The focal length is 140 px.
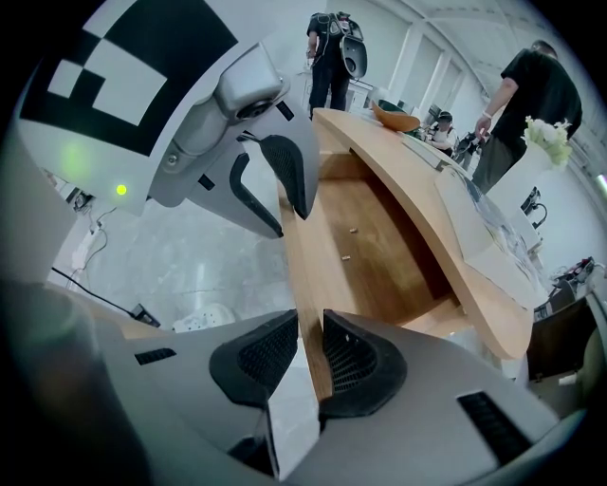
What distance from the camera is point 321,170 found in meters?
0.30

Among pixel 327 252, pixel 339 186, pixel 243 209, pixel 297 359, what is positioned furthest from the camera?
pixel 297 359

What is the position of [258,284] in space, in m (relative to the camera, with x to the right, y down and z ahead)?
(-0.186, 0.152, 0.490)

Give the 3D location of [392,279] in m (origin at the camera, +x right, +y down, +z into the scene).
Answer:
(0.118, 0.054, 0.186)

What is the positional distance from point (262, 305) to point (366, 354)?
18.45 inches

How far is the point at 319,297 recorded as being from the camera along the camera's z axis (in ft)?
0.56

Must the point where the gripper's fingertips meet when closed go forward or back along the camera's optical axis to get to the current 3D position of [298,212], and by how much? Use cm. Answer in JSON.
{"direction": "forward", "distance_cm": 4.3}

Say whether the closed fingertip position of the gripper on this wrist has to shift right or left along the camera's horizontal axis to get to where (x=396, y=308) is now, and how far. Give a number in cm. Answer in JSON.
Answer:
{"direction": "right", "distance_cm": 12.2}

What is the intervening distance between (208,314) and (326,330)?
0.45 metres

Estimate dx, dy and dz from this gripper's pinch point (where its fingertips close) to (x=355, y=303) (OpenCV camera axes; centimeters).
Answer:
(6.4, 2.4, 6.3)

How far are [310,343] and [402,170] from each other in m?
0.26

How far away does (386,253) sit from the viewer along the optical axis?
8.22 inches

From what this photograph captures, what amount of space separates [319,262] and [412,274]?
0.472ft

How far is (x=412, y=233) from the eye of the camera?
0.791 ft

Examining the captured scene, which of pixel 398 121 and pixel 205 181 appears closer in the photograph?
pixel 205 181

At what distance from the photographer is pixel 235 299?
446 mm

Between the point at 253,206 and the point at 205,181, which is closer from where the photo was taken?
the point at 205,181

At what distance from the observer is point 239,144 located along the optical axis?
2.84 inches

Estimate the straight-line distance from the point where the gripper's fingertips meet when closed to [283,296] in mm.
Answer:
410

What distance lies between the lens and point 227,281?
47.3cm

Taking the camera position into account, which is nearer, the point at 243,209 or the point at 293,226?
the point at 243,209

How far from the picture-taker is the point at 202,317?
347mm

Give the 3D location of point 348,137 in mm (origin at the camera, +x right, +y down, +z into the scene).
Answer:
(78, -212, 246)

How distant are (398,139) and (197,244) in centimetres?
87.7

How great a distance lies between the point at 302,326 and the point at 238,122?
142 mm

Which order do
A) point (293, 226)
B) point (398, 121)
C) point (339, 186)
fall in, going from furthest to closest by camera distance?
point (398, 121)
point (339, 186)
point (293, 226)

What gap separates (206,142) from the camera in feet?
0.17
